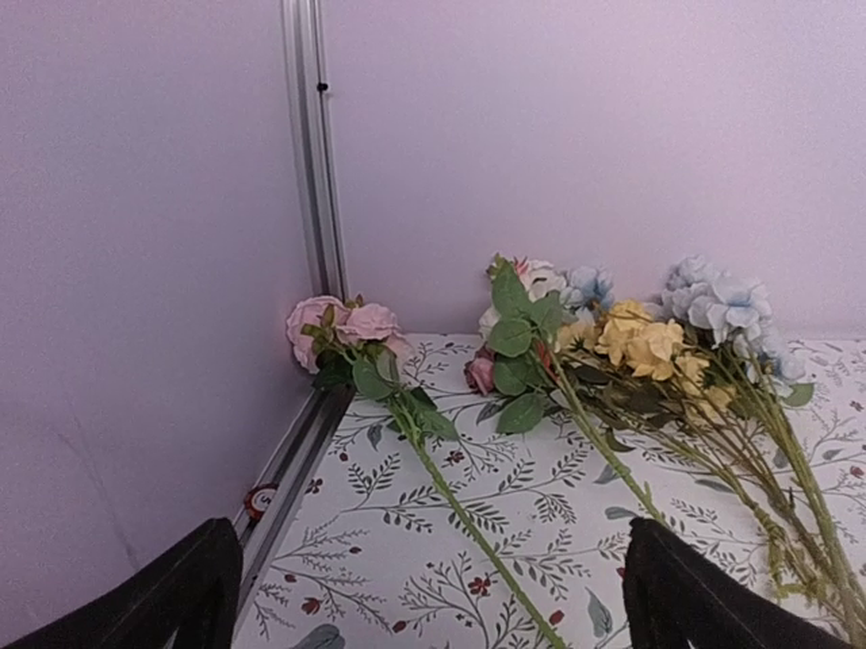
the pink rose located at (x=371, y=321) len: 0.056 m
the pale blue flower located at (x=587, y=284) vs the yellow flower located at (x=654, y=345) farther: the pale blue flower
